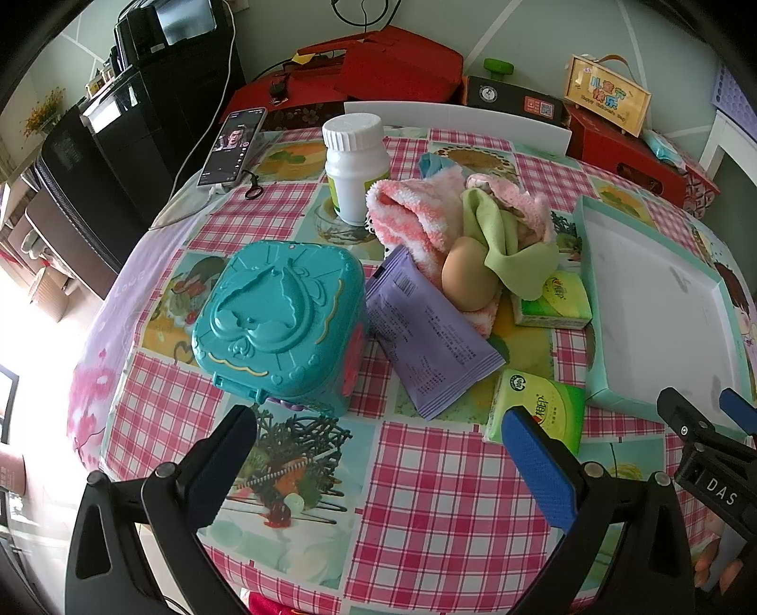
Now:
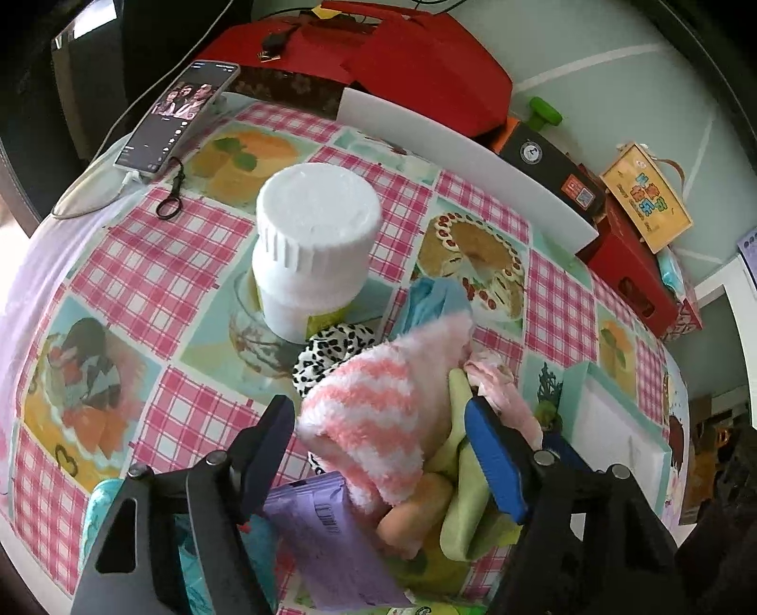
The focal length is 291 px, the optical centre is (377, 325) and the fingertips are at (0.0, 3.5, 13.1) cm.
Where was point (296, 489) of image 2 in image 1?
[379, 281]
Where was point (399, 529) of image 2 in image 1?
[456, 265]
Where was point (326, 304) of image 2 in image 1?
[371, 171]
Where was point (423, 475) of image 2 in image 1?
[460, 236]
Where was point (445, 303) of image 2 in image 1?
[441, 164]
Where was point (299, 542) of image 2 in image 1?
[389, 332]
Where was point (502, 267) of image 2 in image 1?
[494, 166]
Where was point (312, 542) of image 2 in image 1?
[399, 324]
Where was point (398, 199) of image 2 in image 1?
[406, 150]
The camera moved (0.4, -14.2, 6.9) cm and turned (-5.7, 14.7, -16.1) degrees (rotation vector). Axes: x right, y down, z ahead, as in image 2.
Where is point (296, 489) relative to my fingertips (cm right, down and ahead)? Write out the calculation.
Same point in image 1: (379, 281)
Lens distortion: too large to triangulate
Depth by eye: about 12.8 cm
Right of the camera: about -4.1 cm
Down from the camera: about 8.4 cm
Offset = (right, down, depth) - fingertips = (-4.1, 8.4, 12.8) - (0.0, 3.5, 13.1) = (-4.1, 4.9, -0.3) cm
If I closed now, would that point be between the fingertips? no
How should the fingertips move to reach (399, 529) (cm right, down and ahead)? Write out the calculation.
Same point in image 1: (456, 265)
Lens distortion: too large to triangulate
Depth by eye: about 11.6 cm
Right of the camera: about 1.1 cm
Down from the camera: about 9.9 cm
Offset = (right, down, depth) - fingertips = (1.1, 9.9, 11.6) - (0.0, 3.5, 13.1) = (1.1, 6.4, -1.5) cm
If I closed now, would that point be between the fingertips? no
